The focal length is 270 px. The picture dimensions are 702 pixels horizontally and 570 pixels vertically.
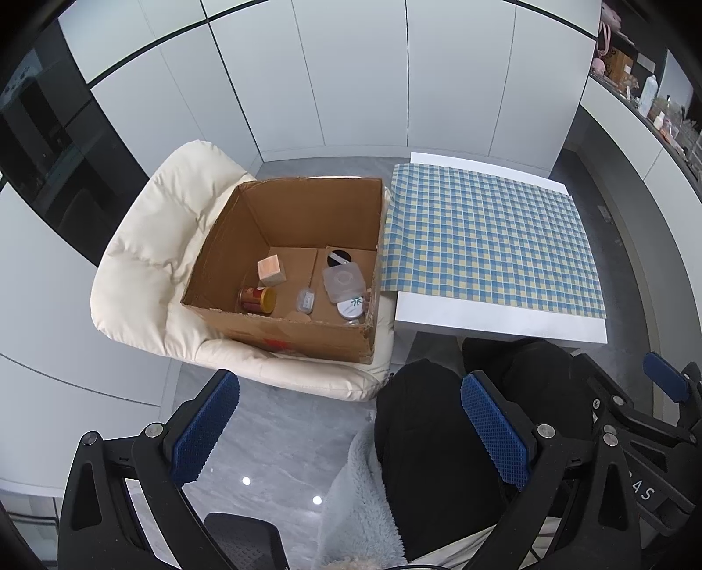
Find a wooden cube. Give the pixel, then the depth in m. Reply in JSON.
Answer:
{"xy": [271, 268], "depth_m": 0.578}

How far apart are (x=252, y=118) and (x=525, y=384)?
166.0 cm

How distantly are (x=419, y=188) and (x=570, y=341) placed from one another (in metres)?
0.532

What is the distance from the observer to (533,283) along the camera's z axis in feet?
1.667

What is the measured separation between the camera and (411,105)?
1053mm

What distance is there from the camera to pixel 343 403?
2.880 ft

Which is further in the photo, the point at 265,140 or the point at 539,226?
the point at 265,140

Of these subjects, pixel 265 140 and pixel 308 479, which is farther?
pixel 265 140

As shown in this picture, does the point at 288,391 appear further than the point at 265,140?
No

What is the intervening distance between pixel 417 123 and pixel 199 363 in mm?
1390

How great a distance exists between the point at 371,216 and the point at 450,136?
3.494ft

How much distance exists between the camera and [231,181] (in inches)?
22.74

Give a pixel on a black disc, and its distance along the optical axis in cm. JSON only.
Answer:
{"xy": [338, 258], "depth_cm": 59.5}

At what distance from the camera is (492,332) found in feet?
1.564

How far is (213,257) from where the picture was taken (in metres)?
0.449

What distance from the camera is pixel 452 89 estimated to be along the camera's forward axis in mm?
916

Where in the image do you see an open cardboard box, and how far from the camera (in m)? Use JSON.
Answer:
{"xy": [303, 205], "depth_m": 0.523}

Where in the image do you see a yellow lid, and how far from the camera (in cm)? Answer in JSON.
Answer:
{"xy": [269, 301], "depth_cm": 56.2}

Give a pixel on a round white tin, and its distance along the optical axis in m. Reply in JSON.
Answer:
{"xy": [351, 308], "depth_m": 0.545}

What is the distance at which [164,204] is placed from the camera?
46.1 centimetres

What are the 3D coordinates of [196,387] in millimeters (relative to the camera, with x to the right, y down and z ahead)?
(-636, 376, 948)

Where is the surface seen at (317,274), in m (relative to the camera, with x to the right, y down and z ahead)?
(-0.074, -0.053, 0.612)

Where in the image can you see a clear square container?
(343, 280)
